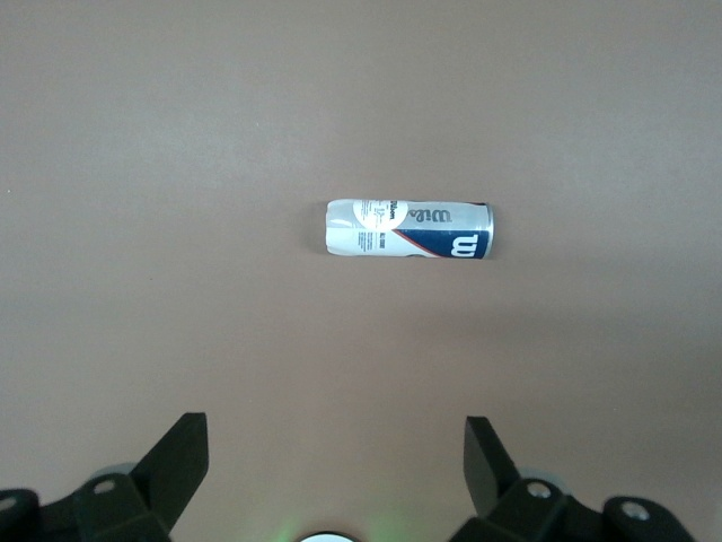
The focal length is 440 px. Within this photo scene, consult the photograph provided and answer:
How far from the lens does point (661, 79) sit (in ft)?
1.915

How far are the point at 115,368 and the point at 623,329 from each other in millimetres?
772

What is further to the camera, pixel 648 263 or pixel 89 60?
pixel 648 263

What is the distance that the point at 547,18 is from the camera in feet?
1.872

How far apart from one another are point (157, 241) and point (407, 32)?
452 millimetres

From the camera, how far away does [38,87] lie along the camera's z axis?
59.1 centimetres

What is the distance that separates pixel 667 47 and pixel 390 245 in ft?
1.488

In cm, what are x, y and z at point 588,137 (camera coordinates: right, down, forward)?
(30.8, -19.1, 59.8)

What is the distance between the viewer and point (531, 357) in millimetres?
657

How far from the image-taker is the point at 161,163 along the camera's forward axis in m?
0.609

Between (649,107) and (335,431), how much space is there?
25.50 inches

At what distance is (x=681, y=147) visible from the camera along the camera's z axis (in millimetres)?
600

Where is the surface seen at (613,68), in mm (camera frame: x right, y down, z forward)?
(334, -278, 581)

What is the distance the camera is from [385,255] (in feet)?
1.896

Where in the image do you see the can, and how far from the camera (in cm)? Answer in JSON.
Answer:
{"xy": [408, 229], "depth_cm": 55.1}

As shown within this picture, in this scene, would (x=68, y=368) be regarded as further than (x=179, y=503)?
Yes

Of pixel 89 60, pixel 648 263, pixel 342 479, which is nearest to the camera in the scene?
pixel 89 60

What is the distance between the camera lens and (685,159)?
60.3cm
